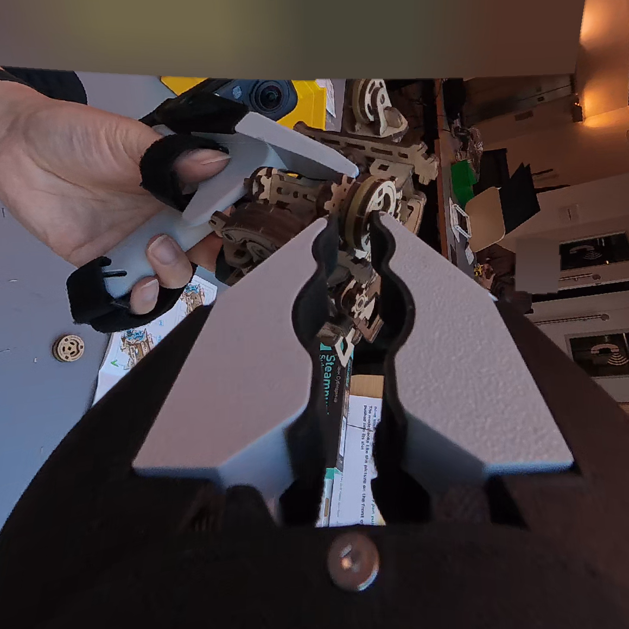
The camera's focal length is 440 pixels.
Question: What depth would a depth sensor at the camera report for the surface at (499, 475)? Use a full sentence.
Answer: The estimated depth of the surface at (499, 475) from the camera is 6.4 cm.

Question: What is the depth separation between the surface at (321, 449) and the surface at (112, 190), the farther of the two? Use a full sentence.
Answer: Taking the surface at (321, 449) as the reference, the surface at (112, 190) is farther away by 15.5 cm.

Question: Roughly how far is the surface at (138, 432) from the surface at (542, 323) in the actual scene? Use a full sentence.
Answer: The vector from the surface at (138, 432) to the surface at (542, 323) has a length of 520.5 cm.

